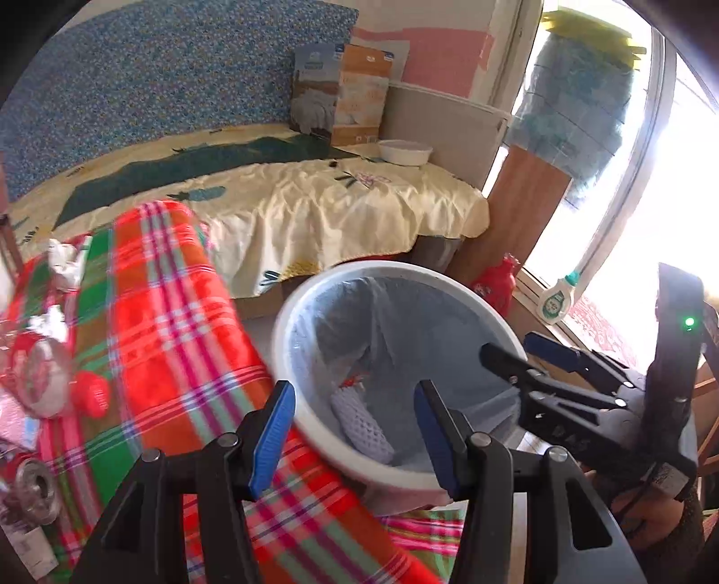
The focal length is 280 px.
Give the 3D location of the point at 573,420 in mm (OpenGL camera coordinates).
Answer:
(98, -48, -90)

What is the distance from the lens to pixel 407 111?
1025mm

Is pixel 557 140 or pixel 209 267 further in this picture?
pixel 557 140

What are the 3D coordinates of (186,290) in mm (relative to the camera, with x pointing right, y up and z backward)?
(-160, 22, -224)

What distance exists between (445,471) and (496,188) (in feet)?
3.793

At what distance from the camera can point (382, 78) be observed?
0.920m

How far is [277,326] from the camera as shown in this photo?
0.217 metres

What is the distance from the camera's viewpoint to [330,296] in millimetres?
289

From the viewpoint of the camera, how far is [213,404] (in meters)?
0.160

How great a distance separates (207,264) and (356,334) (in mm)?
199

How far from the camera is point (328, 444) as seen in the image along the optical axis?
0.158 metres

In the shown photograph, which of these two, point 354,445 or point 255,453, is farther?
point 354,445

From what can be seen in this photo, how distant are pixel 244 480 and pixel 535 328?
1.191 meters

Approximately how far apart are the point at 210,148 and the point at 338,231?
74.6 centimetres

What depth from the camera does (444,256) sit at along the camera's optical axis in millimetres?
1024

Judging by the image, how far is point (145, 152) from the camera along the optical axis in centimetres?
75.9

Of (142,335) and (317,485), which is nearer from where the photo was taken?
(317,485)
